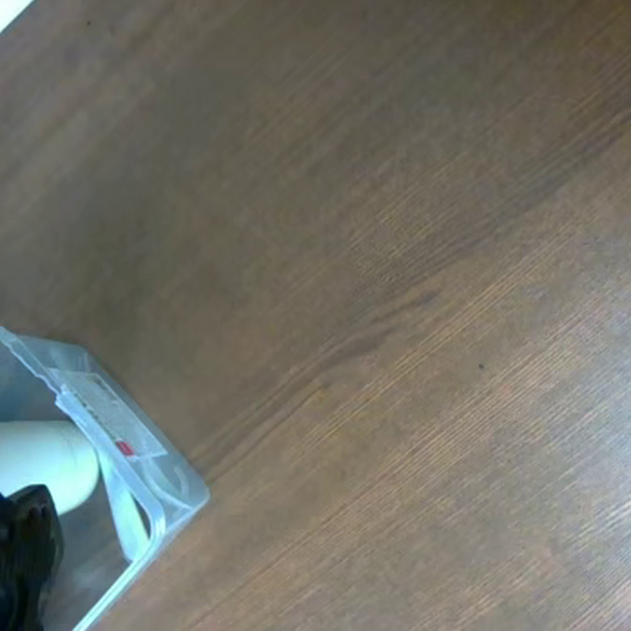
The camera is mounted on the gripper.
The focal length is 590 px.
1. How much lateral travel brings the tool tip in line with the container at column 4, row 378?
Left: 24.7 cm.
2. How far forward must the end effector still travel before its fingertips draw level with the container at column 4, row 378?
28.8 cm.
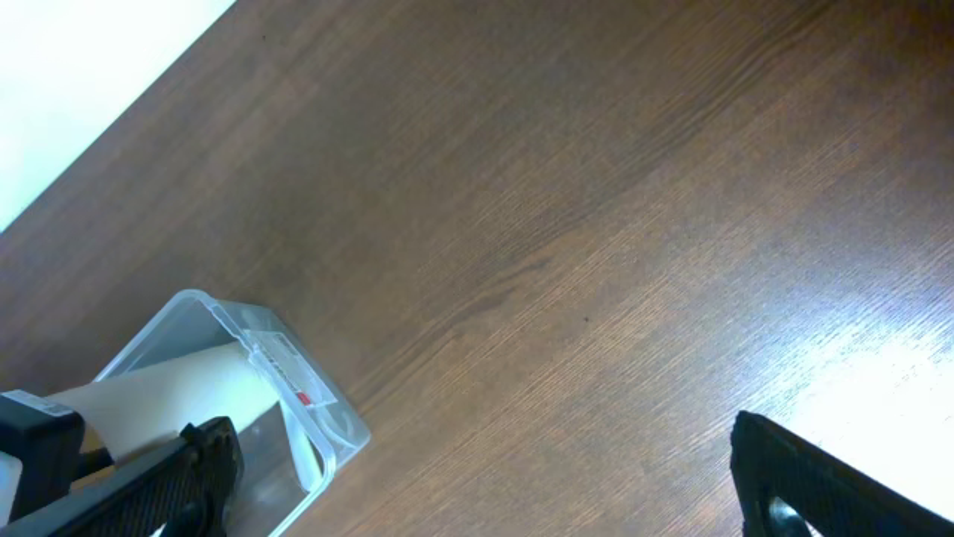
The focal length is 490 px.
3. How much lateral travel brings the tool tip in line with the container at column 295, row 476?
Left: 16.2 cm.
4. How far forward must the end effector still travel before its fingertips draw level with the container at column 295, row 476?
24.4 cm.
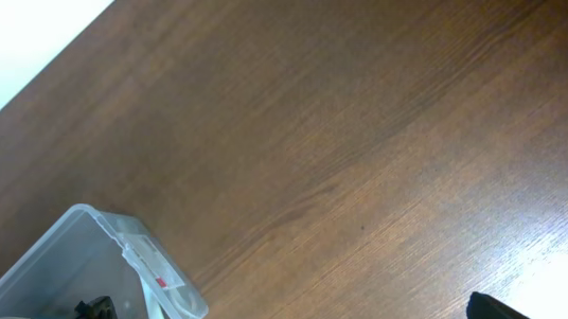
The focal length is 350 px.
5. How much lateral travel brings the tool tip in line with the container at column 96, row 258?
Left: 25.3 cm.
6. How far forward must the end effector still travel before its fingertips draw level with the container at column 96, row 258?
30.8 cm.
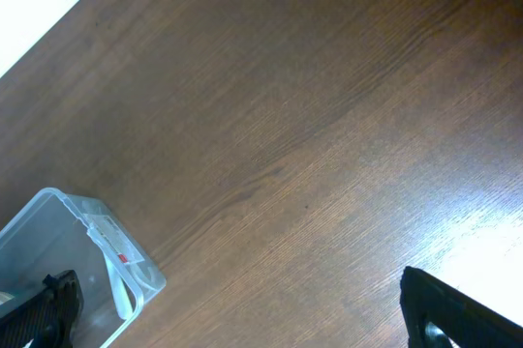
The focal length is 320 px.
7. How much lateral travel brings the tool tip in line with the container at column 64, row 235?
Left: 25.1 cm.
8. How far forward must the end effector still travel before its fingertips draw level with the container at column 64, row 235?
30.8 cm.
